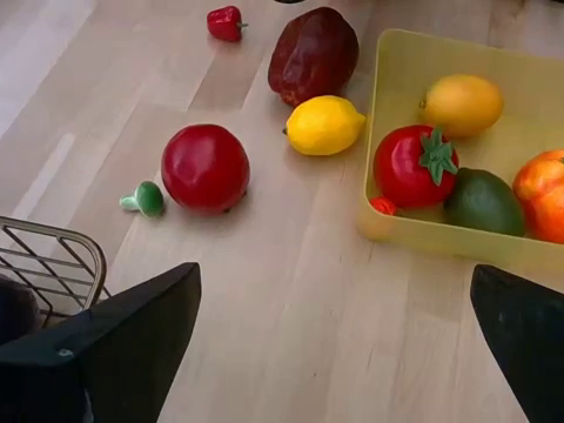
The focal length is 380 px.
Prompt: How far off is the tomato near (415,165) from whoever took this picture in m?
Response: 0.284

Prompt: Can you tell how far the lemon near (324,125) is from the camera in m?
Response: 0.319

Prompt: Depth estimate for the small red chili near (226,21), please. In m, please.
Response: 0.390

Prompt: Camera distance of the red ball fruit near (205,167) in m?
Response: 0.287

